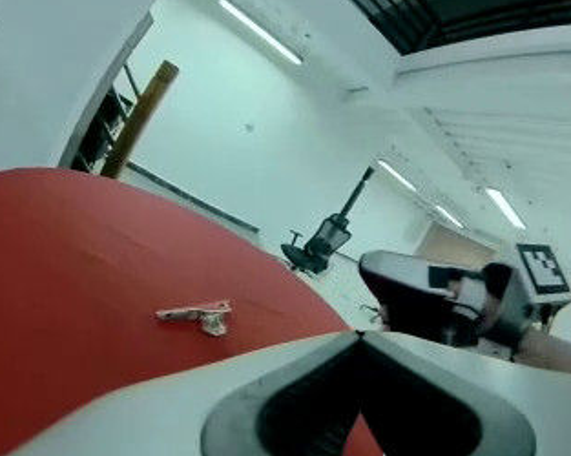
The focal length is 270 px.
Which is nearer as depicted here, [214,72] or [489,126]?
[489,126]

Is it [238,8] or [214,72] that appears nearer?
[238,8]

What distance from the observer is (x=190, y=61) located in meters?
3.18

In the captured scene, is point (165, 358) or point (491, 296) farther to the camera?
point (165, 358)

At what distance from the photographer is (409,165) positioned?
14.660 feet

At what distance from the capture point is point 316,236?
13.448 ft

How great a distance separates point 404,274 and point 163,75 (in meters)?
2.58

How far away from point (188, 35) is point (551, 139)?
4.33m

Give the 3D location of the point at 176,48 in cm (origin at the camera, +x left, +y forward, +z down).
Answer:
(146.7, 307.2, -218.1)

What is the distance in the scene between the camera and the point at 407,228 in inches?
202.41

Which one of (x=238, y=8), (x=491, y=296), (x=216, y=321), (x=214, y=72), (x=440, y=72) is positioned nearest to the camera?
(x=491, y=296)

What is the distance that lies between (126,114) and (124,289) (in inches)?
93.67

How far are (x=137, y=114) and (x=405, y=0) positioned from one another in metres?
3.22

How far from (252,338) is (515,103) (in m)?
2.40

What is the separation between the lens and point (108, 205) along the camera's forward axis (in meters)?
0.73

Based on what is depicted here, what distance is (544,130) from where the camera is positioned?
178.5cm

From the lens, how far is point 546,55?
1092 mm

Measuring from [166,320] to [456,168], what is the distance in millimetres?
4069

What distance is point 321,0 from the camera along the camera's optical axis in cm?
228.7

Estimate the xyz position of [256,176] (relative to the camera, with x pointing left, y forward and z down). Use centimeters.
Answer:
(42.8, 394.6, -73.5)

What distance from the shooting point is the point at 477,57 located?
1626 millimetres

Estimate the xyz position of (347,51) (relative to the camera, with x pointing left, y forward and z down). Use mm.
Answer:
(-587, 2558, -1888)

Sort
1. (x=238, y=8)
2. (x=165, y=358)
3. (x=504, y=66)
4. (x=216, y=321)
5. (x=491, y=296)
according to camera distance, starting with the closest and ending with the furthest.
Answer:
(x=491, y=296), (x=165, y=358), (x=216, y=321), (x=504, y=66), (x=238, y=8)
